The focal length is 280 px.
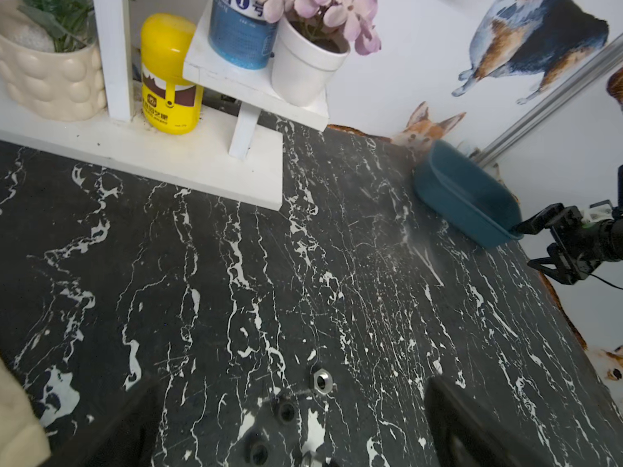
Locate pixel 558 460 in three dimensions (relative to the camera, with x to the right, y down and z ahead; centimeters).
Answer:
(35.6, 30.8, 42.5)

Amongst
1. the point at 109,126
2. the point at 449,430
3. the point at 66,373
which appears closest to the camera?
the point at 449,430

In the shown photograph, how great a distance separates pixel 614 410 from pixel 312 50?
77.2cm

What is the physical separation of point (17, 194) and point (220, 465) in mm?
323

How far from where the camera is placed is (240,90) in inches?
10.53

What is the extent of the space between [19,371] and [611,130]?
41.12 inches

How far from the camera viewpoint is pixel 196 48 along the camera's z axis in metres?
0.26

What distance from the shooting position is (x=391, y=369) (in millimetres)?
371

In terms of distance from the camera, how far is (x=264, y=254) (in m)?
0.37

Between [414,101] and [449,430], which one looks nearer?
[449,430]

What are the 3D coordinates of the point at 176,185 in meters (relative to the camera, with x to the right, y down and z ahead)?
(-0.179, -0.059, 0.359)

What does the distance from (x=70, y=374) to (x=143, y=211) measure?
0.17 meters

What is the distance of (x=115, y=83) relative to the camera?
0.31m

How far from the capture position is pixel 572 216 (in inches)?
19.67

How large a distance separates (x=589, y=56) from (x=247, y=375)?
87.2 centimetres

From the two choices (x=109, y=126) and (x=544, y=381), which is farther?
(x=544, y=381)

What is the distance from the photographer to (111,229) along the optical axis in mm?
297

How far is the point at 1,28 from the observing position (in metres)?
0.26

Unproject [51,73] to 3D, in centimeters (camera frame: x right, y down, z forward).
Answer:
(-26.3, -15.2, 26.7)

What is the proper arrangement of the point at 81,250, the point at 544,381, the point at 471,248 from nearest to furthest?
1. the point at 81,250
2. the point at 544,381
3. the point at 471,248

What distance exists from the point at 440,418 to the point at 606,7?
2.613ft

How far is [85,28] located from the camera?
0.27 metres

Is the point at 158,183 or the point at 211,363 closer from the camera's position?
the point at 211,363
